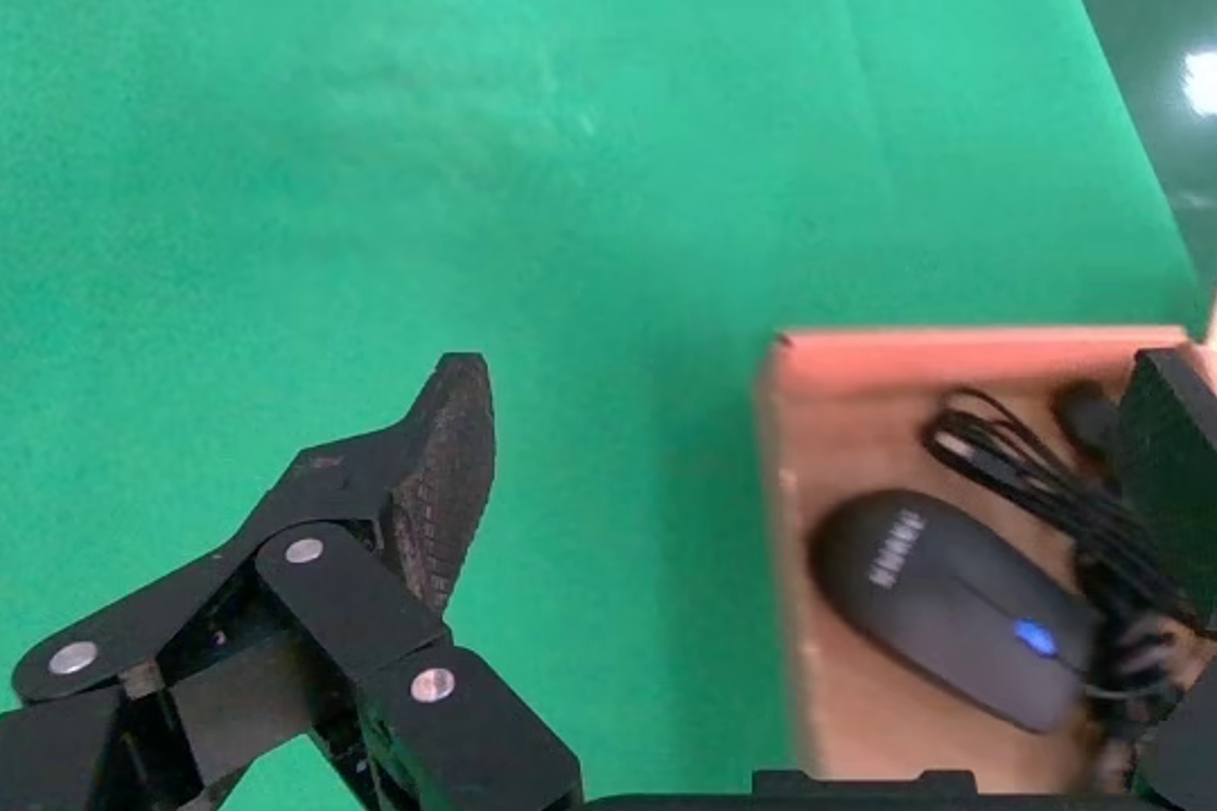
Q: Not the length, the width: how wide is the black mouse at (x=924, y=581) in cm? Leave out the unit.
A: 6
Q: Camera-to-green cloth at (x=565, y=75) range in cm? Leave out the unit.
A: 48
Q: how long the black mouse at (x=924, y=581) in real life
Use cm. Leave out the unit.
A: 11
